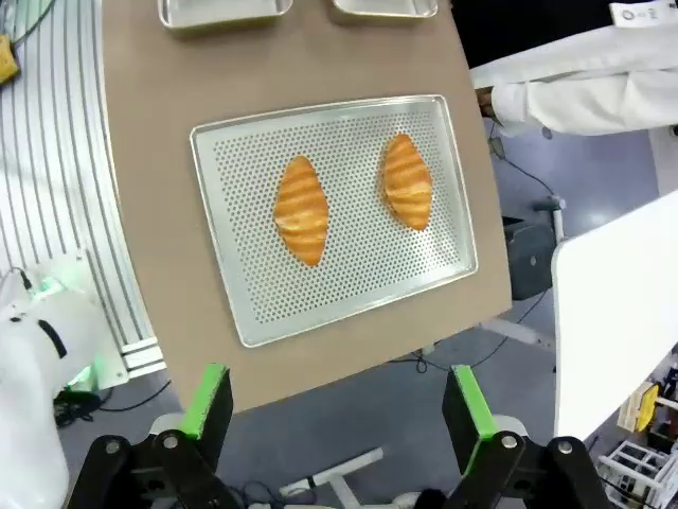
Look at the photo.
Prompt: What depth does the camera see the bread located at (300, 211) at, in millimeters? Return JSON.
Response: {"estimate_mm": 487}

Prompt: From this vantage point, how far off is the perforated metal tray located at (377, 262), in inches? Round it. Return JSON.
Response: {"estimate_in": 23}

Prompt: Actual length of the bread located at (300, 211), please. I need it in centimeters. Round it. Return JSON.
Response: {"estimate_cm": 14}

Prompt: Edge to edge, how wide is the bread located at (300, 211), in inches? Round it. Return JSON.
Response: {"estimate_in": 3}

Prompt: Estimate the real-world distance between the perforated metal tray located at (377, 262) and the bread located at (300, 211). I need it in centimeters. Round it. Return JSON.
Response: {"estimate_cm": 15}

